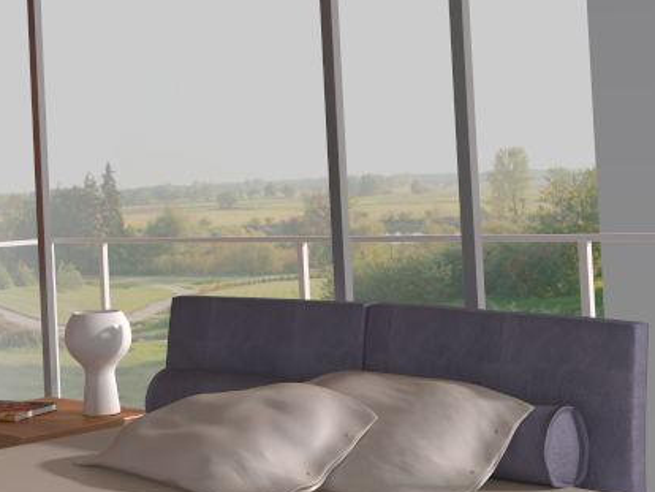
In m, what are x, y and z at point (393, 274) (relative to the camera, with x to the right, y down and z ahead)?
(1.09, 0.47, 23.86)

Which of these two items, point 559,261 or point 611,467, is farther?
point 559,261

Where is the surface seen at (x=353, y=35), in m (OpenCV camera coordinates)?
(0.44, -3.55, 23.62)

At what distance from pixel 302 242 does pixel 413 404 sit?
2.36 m

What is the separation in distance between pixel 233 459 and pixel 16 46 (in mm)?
20501

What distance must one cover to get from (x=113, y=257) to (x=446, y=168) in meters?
5.81

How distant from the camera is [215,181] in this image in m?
23.4

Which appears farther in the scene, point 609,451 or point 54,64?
point 54,64

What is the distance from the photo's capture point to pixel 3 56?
75.1ft

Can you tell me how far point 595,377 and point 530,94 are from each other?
21.0 m

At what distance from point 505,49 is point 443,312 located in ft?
67.8

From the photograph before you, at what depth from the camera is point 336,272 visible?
460cm

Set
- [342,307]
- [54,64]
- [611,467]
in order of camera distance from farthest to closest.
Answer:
1. [54,64]
2. [342,307]
3. [611,467]

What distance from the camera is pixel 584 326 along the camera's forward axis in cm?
349

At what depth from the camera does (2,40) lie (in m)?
22.9

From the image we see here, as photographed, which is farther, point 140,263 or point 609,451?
point 140,263

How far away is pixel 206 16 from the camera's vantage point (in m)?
23.3

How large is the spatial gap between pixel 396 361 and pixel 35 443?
1.13 meters

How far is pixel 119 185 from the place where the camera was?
23221 millimetres

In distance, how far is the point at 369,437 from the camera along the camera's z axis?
3.43 meters

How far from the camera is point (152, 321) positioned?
2338 centimetres

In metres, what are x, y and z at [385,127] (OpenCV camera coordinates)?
(0.97, -2.01, 23.75)

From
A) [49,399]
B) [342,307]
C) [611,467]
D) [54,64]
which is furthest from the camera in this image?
[54,64]
